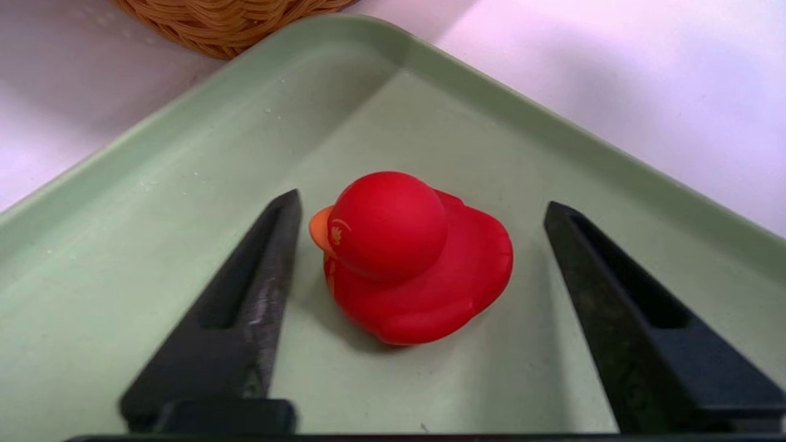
Destination is the green tray at (342, 103). Moving the red rubber duck there: closer to the camera or farther from the camera?
Answer: farther
Is the red rubber duck less than 7.1 cm wide? Yes or no?
Answer: yes
In the picture, does the path from the red rubber duck to the green tray at (342, 103) go down or up?
Answer: up
